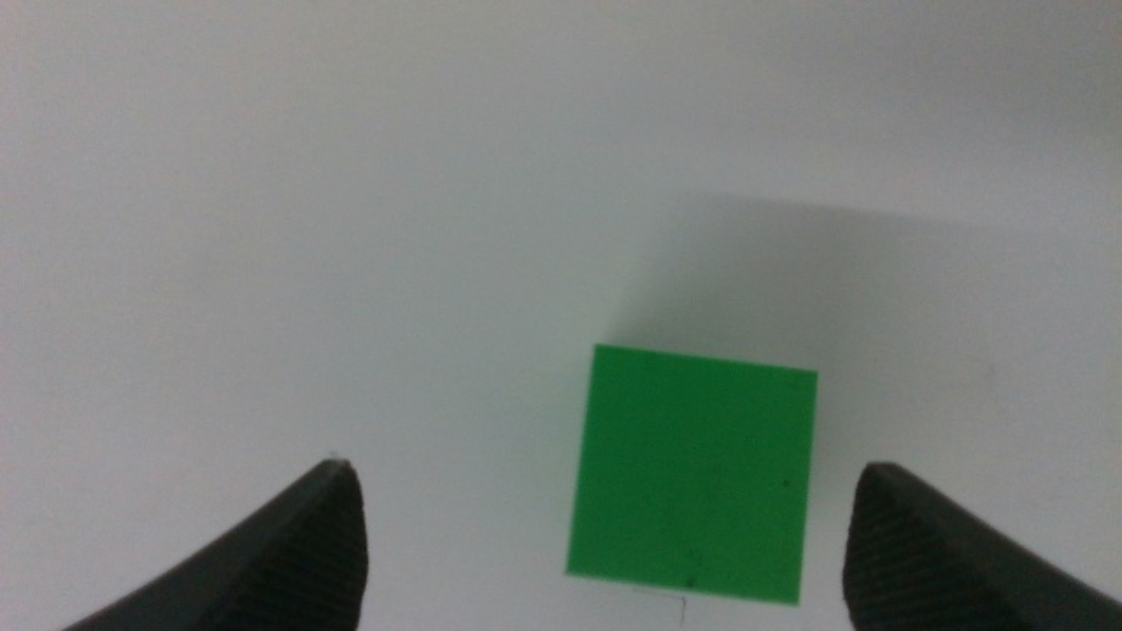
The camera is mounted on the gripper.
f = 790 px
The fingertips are 0.101 meters off the table.
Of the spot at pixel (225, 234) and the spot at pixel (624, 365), the spot at pixel (624, 365) is higher.
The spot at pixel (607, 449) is 0.046 meters above the table.
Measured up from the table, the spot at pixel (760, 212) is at 0.000 meters.
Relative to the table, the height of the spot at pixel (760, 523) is 0.047 meters.
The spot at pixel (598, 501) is 0.047 meters above the table.
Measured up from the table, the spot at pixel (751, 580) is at 0.048 meters.
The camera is 0.223 meters above the table.
